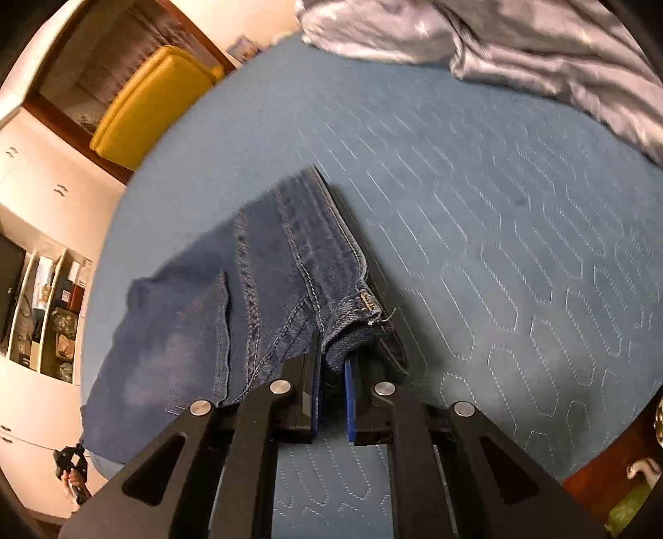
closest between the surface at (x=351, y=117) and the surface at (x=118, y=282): the surface at (x=351, y=117)
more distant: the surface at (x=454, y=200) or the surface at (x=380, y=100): the surface at (x=380, y=100)
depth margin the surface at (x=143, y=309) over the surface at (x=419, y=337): 15 centimeters
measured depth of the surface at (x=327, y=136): 29 centimeters
